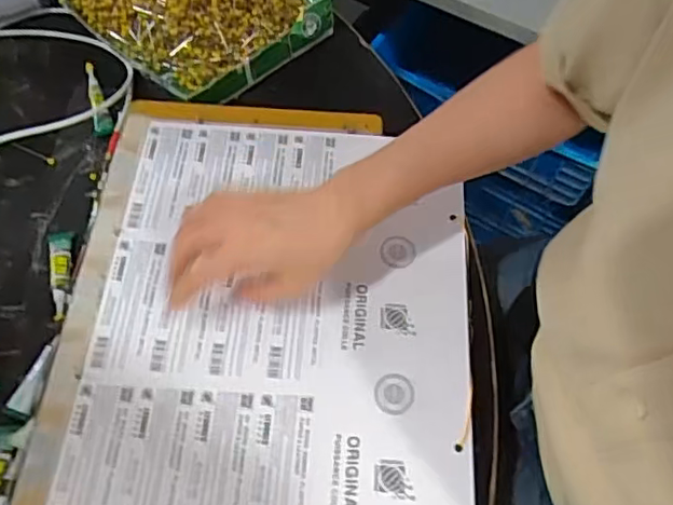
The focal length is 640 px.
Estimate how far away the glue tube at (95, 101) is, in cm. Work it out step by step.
Endpoints: (92, 63), (105, 136)
Actual size ~ 7.0 cm
Size in pixels = sqrt((105 - 92)**2 + (136 - 63)**2) = 74 px
Distance = focal length * actual size / size in pixels = 640 * 7.0 / 74 = 60.5 cm
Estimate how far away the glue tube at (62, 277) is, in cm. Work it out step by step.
Endpoints: (60, 233), (60, 321)
Actual size ~ 7.0 cm
Size in pixels = 321 - 233 = 88 px
Distance = focal length * actual size / size in pixels = 640 * 7.0 / 88 = 50.9 cm
